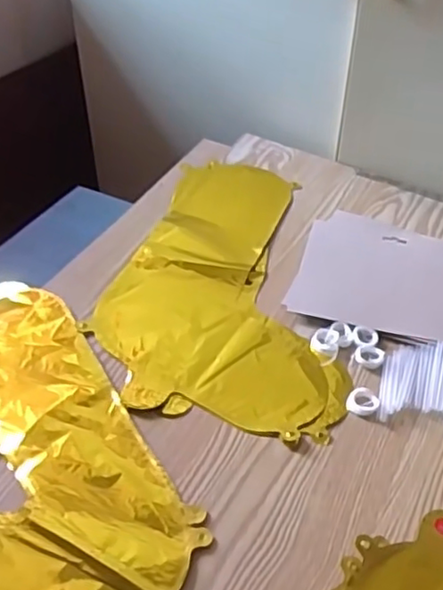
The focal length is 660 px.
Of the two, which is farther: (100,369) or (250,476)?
(100,369)

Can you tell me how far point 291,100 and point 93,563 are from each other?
1048mm

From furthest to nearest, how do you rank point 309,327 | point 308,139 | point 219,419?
point 308,139, point 309,327, point 219,419

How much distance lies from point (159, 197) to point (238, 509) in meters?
0.435

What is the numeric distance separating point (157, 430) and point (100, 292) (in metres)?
0.186

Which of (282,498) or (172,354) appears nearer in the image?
(282,498)

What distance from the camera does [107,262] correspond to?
2.391 feet

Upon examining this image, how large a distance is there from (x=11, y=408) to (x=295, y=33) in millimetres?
957

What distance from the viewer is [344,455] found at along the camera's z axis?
548mm

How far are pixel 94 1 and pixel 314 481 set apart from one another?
88.1cm

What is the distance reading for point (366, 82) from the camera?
809mm

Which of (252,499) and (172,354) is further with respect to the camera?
(172,354)

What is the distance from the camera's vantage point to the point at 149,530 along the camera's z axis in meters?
0.494

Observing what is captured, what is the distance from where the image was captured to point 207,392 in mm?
599

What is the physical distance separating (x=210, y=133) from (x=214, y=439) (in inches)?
33.93

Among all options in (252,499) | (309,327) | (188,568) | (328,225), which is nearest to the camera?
(188,568)

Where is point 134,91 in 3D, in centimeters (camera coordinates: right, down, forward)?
(-15.2, -35.8, 119.6)

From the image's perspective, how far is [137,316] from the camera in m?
0.667

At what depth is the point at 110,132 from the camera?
121.4 centimetres

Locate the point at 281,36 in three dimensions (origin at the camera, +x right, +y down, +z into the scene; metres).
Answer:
(0.113, -0.483, 1.258)

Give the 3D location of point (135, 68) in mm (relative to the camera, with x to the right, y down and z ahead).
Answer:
(-147, -392, 1183)

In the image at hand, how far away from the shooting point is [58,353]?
2.075ft

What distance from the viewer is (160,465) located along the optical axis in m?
0.541
